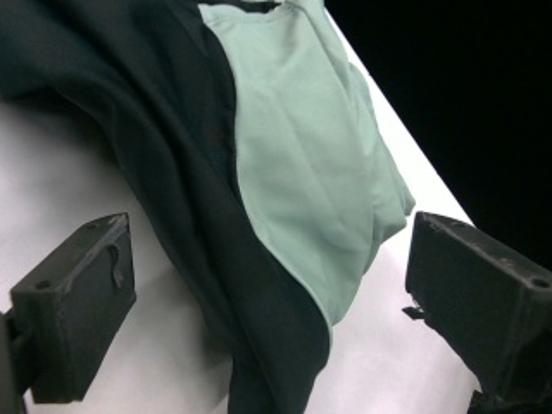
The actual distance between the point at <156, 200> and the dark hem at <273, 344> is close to six centimetres.
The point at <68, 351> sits six centimetres from the camera.
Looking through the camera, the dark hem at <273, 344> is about thirteen centimetres away.
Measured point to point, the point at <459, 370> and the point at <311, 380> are twenty centimetres apart.
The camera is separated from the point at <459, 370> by twenty-nine centimetres.
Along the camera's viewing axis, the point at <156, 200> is twelve centimetres out.
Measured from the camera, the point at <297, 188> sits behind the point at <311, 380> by three centimetres.
